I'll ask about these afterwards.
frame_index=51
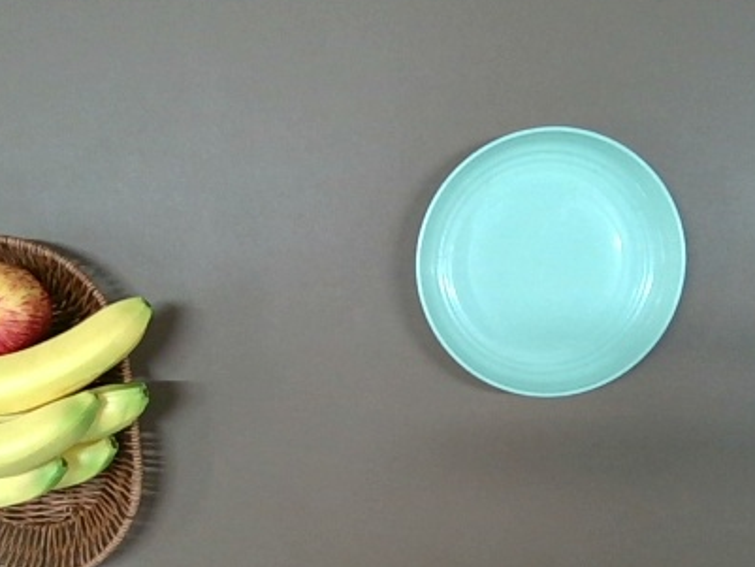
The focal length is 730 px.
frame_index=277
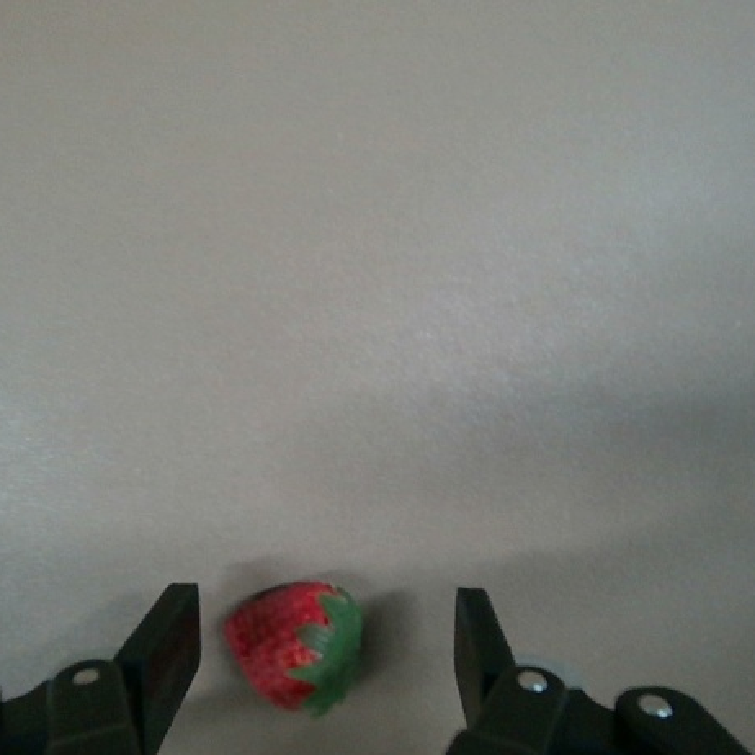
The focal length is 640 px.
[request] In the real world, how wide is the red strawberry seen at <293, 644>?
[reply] It's about 34 mm across.
